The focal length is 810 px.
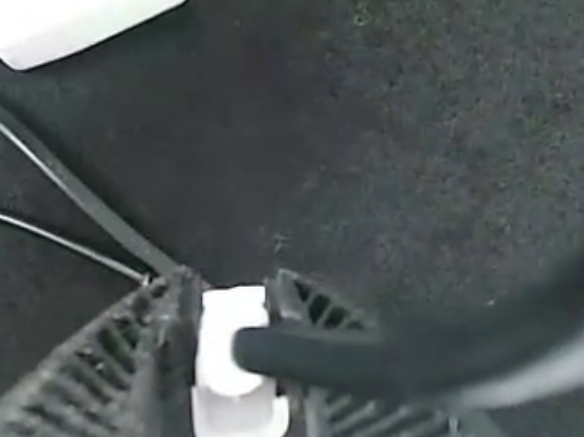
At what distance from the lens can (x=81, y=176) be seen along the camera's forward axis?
0.192m

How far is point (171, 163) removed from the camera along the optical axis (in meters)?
0.192

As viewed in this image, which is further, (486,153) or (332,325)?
(486,153)

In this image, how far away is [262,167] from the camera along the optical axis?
19.2 cm

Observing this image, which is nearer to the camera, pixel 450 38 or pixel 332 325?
pixel 332 325

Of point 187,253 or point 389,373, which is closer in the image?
point 389,373

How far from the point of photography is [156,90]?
195 mm

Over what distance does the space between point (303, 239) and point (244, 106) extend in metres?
0.035

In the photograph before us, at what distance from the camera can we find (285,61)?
0.196 metres

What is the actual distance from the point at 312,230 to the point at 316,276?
0.035 feet

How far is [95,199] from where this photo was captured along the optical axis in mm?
189

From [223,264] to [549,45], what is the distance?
0.095 metres

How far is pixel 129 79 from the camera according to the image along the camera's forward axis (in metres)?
0.196

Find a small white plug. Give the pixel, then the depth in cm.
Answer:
(237, 377), 11.9 cm

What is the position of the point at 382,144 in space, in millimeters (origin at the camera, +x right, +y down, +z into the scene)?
(22, -18, 193)

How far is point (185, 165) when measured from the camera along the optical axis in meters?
0.192

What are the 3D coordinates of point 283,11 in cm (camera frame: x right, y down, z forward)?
(-0.2, -5.1, 19.8)

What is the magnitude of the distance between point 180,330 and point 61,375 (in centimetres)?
2.1
